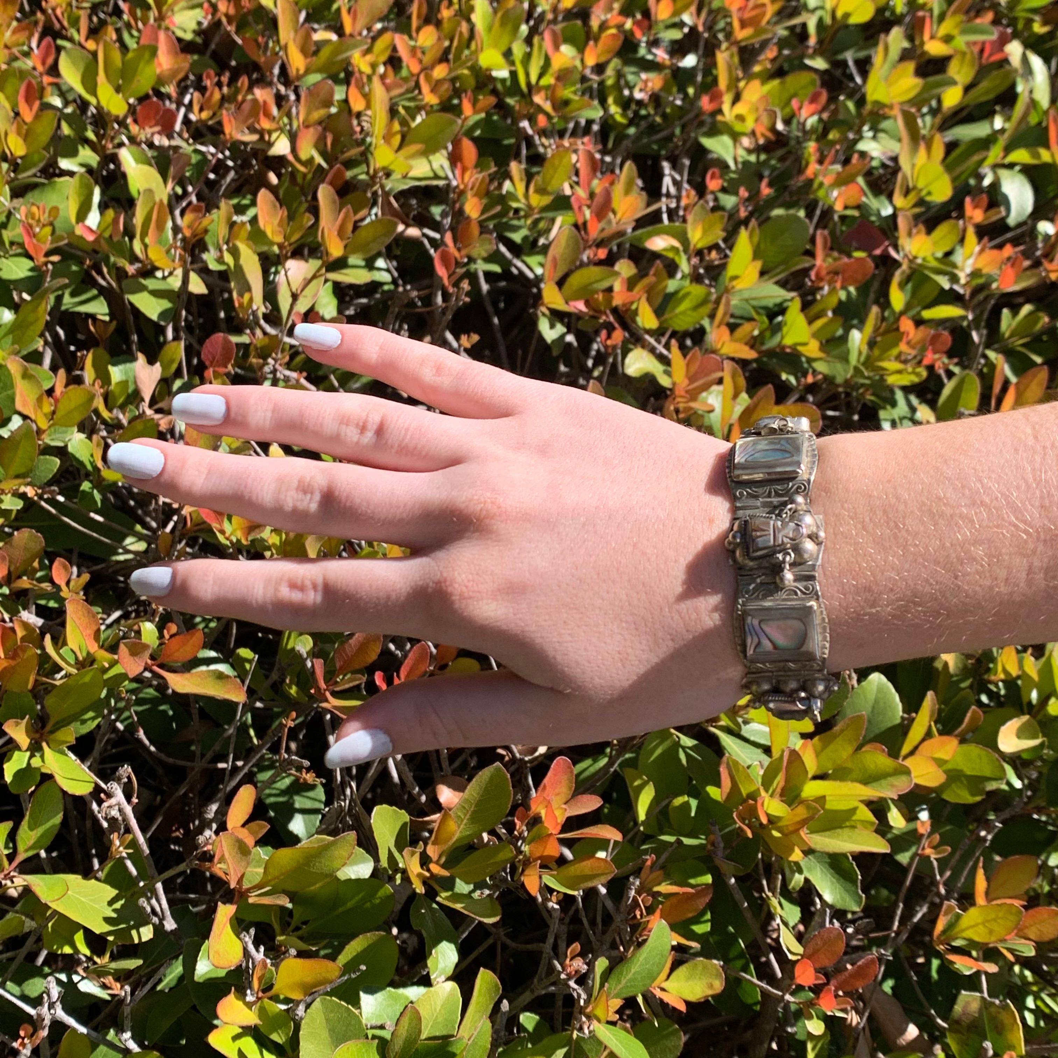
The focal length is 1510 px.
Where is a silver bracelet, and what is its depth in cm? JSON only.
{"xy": [779, 567], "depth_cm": 34.3}
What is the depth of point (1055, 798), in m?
0.39
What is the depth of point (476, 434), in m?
0.37
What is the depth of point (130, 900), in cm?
34.8
